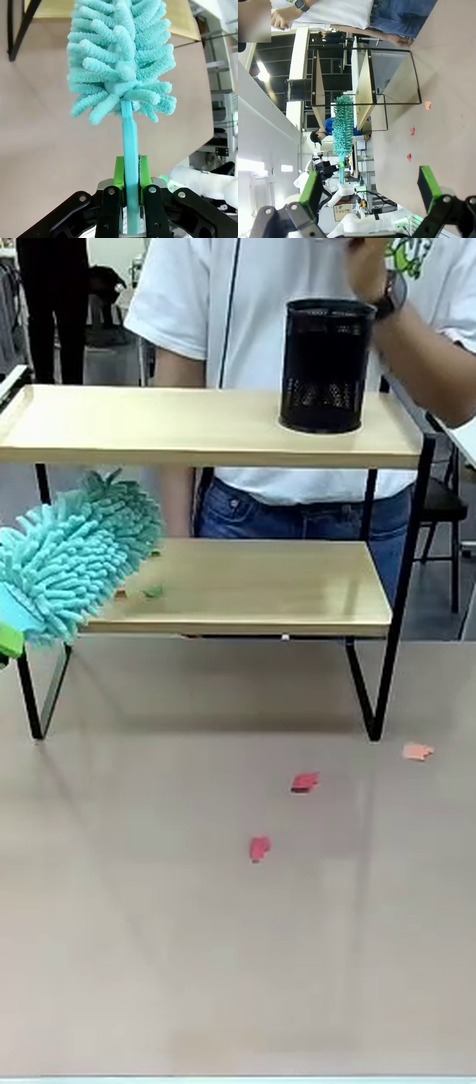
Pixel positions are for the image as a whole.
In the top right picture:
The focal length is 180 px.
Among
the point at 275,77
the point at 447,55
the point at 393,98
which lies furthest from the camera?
the point at 275,77

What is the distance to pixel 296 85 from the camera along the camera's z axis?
55.7 centimetres

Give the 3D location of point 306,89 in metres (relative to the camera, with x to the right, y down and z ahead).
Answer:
(-0.165, -0.097, 0.567)

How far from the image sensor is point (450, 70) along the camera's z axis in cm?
37.5

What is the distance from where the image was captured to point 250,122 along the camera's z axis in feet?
8.61

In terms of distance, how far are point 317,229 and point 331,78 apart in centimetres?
590.4

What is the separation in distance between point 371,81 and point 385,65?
184.1 centimetres

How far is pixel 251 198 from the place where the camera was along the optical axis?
2290 millimetres

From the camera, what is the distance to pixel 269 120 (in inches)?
131.81

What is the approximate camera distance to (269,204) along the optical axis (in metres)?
2.90

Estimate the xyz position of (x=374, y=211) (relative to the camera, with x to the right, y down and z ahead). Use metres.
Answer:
(0.245, 1.307, 2.288)

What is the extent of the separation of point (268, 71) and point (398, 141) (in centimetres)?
594.3

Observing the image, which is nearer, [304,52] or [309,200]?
[309,200]

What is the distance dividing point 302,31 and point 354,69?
473.1 centimetres

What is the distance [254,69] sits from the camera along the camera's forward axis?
545.3 cm

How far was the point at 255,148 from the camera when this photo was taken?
2.73m

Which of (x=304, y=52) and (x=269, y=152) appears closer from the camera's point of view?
(x=269, y=152)
